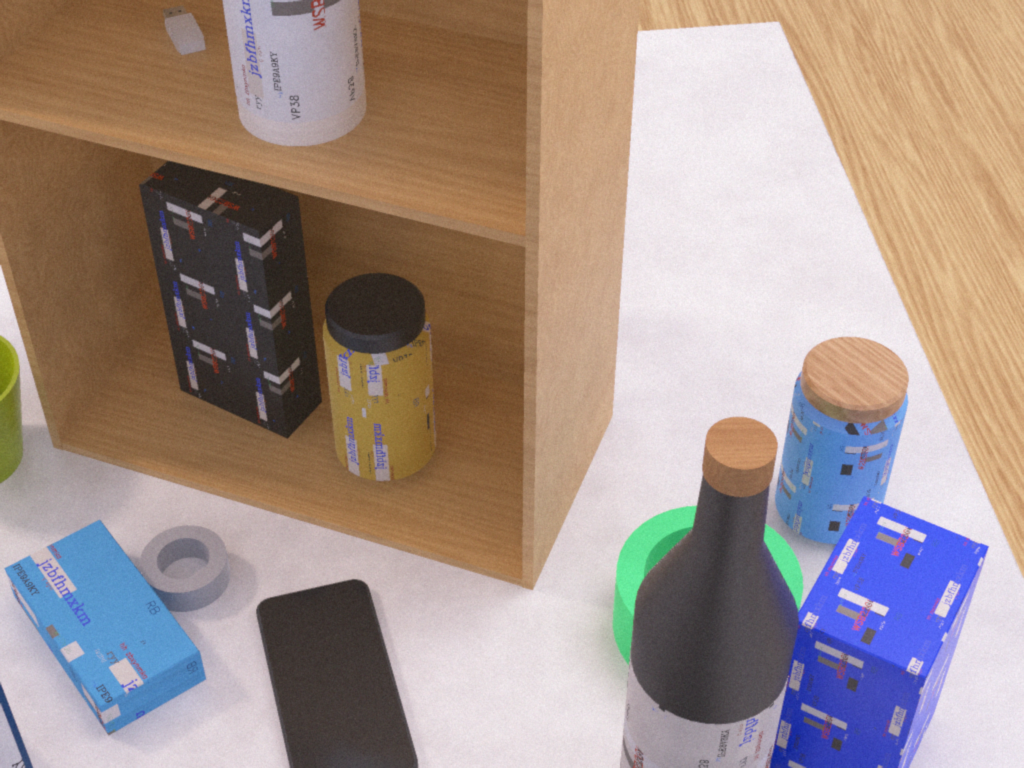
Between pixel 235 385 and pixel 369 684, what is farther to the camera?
pixel 235 385

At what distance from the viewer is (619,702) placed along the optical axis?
94.0cm

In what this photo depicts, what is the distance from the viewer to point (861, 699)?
80.5 centimetres

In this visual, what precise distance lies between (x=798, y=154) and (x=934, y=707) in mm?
537

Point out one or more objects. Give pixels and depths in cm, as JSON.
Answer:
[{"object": "bottle", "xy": [714, 622], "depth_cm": 71.8}, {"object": "USB stick", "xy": [183, 30], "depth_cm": 91.6}]

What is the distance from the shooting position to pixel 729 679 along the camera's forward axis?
72.9 centimetres

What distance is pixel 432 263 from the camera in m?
1.064

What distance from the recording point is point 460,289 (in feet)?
3.513

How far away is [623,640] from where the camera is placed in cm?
95.2

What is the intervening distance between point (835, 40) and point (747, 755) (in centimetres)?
241.2

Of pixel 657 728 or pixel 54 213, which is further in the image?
pixel 54 213

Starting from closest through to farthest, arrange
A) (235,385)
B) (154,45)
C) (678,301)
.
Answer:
(154,45) < (235,385) < (678,301)

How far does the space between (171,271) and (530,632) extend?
0.318m

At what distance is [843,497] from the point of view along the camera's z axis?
3.229 feet

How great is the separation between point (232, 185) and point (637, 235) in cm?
36.7

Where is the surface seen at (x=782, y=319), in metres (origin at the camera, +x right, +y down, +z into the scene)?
(0.194, -0.046, 1.170)

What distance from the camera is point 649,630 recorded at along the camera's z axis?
29.17 inches

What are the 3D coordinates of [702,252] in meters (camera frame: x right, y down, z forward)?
(0.143, -0.099, 1.222)
